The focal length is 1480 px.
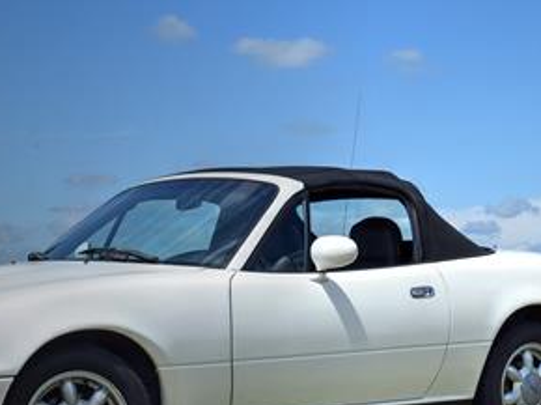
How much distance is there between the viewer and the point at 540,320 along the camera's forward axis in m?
8.79

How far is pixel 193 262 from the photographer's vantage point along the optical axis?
24.3ft

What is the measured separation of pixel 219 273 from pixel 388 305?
1.06 meters

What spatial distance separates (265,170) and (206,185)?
335 millimetres

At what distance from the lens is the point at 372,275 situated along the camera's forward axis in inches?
310

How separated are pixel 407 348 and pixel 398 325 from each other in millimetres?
138

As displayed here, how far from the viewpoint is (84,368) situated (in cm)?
667

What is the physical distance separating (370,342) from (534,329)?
1.39 metres

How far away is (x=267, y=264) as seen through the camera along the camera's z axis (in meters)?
7.47

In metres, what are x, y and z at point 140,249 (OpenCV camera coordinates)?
(-0.67, 0.24, 7.61)

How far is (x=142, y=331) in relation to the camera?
22.4 feet

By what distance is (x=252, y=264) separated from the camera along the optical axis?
7406 mm

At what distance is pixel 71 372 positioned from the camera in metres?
6.63

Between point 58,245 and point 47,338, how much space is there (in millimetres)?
1571

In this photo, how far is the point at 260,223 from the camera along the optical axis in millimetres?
7551

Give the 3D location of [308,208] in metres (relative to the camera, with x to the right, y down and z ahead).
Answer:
(0.20, 0.03, 7.78)

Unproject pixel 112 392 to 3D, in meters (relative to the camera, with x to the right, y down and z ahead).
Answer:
(-0.72, 0.87, 6.74)

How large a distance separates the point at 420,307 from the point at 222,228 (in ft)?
3.94
